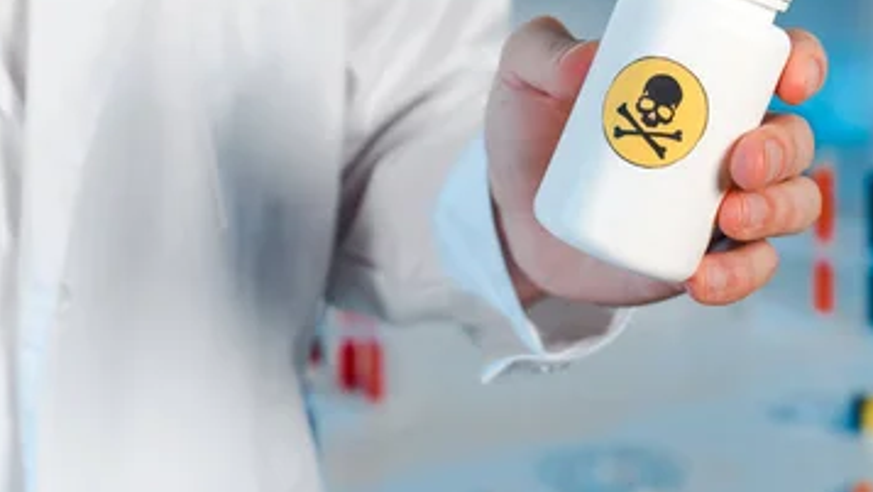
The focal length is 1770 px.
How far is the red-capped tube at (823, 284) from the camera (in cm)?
196.1
